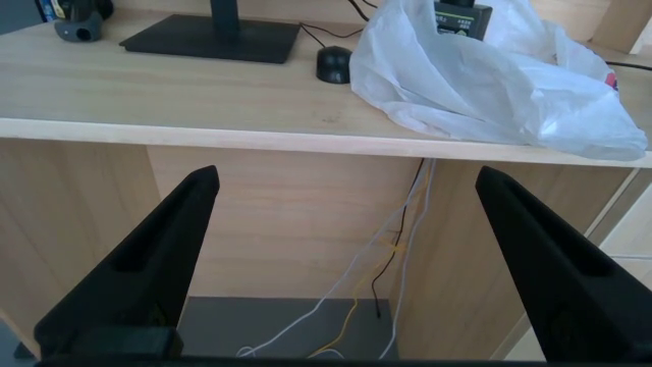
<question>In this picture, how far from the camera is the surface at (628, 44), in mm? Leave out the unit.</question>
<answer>647</answer>
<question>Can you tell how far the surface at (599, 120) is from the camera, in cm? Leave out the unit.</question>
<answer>22.4</answer>
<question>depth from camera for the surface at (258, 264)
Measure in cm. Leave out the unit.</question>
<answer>110.7</answer>
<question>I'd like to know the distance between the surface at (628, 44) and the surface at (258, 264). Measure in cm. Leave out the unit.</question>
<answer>107.8</answer>
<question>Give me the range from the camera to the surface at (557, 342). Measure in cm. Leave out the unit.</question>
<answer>8.4</answer>
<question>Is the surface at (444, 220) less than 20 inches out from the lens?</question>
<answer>nope</answer>
